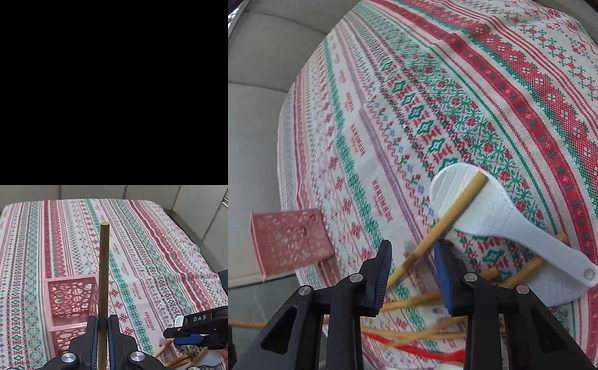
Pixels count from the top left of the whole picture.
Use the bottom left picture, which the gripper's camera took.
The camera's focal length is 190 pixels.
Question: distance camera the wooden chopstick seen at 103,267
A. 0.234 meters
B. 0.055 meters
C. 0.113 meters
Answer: C

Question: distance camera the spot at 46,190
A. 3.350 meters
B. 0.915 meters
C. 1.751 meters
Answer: B

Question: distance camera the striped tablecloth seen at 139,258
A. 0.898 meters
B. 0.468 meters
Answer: B

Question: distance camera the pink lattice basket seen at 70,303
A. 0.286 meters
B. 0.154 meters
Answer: A

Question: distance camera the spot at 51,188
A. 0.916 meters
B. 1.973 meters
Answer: A

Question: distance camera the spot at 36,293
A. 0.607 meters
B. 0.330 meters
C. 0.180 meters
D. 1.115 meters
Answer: B

